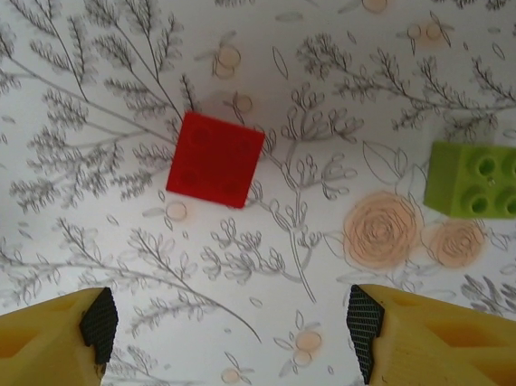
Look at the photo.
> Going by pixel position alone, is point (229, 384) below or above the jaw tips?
below
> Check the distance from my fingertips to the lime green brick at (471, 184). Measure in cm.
11.7 centimeters
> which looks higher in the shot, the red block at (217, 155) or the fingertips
the red block at (217, 155)
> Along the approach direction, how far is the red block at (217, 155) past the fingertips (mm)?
54 millimeters
